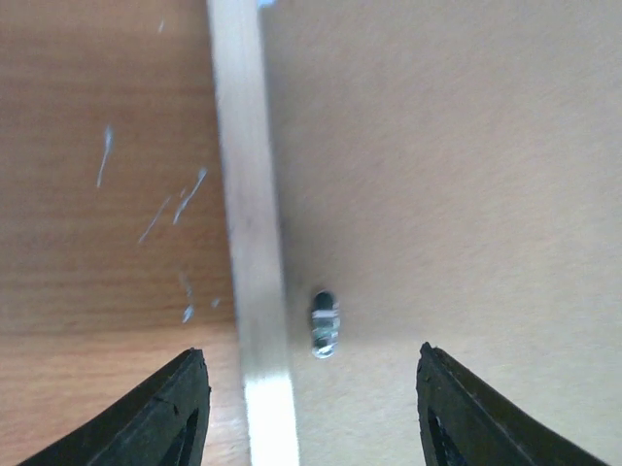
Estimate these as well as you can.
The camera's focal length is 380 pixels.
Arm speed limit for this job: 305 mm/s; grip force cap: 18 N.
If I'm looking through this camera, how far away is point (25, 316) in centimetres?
12.4 centimetres

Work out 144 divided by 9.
It's 16.

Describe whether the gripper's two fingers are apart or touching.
The two fingers are apart.

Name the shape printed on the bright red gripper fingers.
The fingers are black, not red, and no printed shape is visible.

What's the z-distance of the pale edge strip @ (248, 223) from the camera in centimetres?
12.1 centimetres

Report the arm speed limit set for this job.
The arm speed limit is 305 mm/s.

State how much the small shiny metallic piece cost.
Can't tell from the photo.

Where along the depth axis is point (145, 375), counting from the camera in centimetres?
13.1 centimetres

